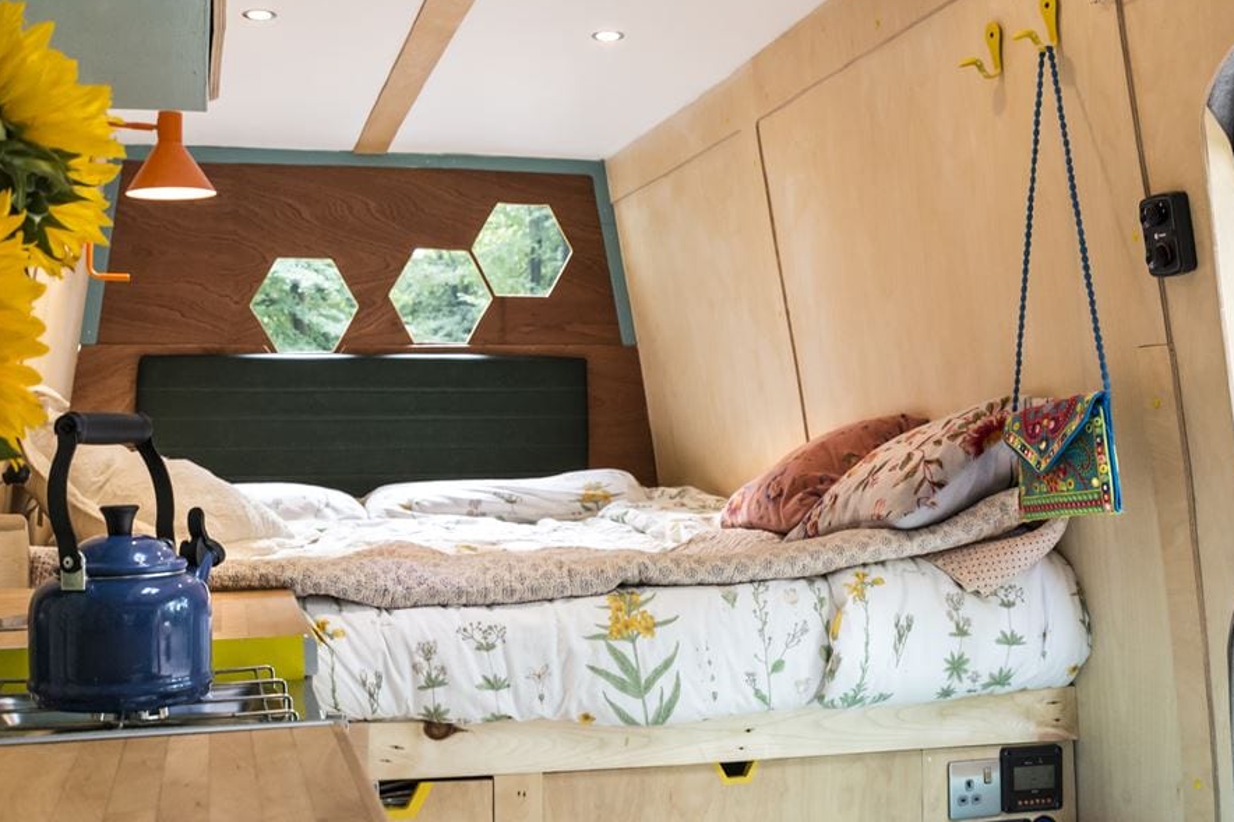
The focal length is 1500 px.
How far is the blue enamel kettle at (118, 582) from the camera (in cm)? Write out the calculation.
Edge pixels: (141, 414), (114, 716)
Real size ≈ 28.6 cm
Size in the image = √((141 − 114)² + (716 − 414)²) = 303 px
Distance from the camera = focal length × real size ÷ size in the image = 1500 × 28.6 ÷ 303 = 141.6 cm
